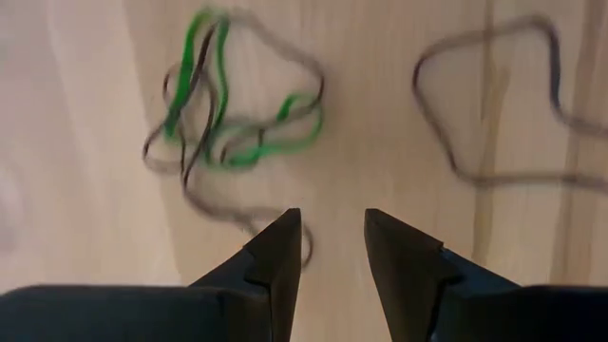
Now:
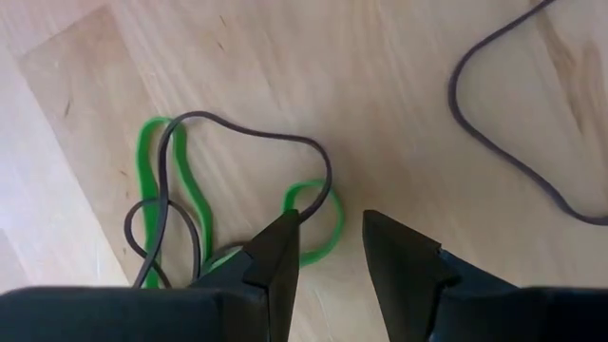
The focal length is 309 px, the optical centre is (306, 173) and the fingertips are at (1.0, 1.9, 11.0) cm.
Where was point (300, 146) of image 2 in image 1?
[307, 68]
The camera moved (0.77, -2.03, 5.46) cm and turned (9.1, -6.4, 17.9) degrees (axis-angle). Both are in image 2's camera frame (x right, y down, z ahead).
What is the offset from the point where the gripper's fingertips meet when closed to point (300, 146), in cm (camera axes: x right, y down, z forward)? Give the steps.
Same point in image 1: (307, 68)
Lens distortion: small
Corrected for the turn = (307, 68) rotated by (-9.1, 6.4, -17.9) degrees = (317, 119)
Disparity in y = 119 - 146 = -27 px
Pixels from centre = 119 - 173 = -54 px
Depth = (focal length * move down - pixels from centre * move ahead) / disparity = (309 * (-2.03) - (-54) * 5.46) / (-27) = (-627.27 - (-294.84)) / (-27) = -332.43 / (-27) = 12.3 cm
Right of the camera = (x - centre x) * depth / focal length = (300 - 306) * 12.3 / 309 = -0.2 cm
Down from the camera = (y - centre y) * depth / focal length = (146 - 173) * 12.3 / 309 = -1.1 cm
From the fingertips = (right, down, depth) - fingertips = (-0.2, -1.1, 12.3) - (1.0, 1.9, 11.0) = (-1.2, -3.0, 1.3) cm
Between the fingers? no
